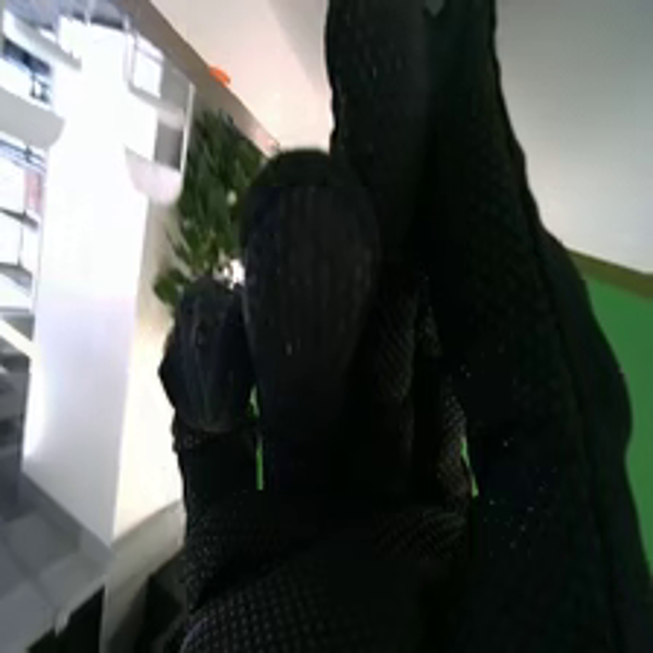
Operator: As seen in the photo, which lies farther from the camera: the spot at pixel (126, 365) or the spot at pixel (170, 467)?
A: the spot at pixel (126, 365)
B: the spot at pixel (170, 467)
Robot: B
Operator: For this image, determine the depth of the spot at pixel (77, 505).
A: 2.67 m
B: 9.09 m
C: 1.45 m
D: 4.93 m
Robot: A
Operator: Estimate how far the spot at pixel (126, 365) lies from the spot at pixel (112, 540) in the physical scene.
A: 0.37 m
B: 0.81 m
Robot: B
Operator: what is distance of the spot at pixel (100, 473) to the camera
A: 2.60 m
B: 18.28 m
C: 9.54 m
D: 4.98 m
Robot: A
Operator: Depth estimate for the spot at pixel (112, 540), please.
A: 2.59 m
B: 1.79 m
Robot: A
